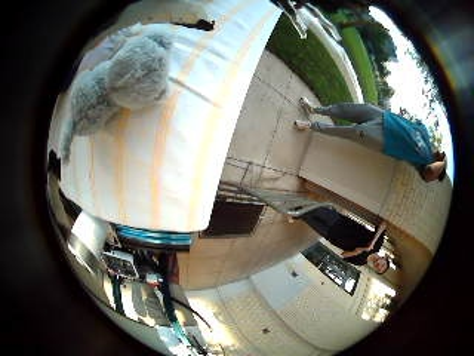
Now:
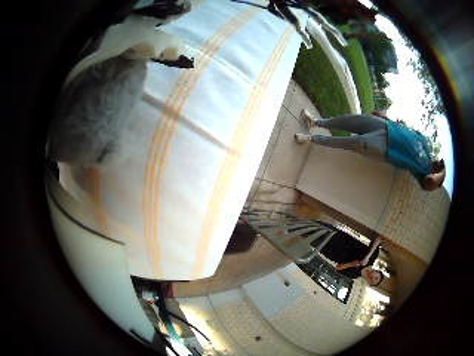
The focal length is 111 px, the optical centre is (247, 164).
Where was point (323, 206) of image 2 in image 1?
[327, 193]
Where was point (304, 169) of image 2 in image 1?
[306, 157]
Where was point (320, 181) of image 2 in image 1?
[322, 167]
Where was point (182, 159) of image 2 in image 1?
[184, 107]
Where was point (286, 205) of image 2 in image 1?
[290, 192]
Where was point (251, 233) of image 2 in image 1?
[254, 217]
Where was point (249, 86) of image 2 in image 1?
[226, 64]
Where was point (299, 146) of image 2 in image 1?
[300, 133]
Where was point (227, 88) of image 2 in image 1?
[211, 66]
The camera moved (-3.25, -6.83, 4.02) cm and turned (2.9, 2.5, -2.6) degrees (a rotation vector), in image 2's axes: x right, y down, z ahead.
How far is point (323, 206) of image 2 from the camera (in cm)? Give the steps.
In image 1: (327, 193)
Lens distortion: too large to triangulate
Estimated depth ~ 131.5 cm
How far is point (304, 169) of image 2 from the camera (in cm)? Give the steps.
In image 1: (306, 157)
Lens distortion: small
Corrected for the turn = (306, 157) rotated by (-2.9, -2.5, 2.6) degrees = (300, 165)
Parallax in x = 300 - 304 = -4 px, too small to triangulate
Estimated depth ~ 151.9 cm
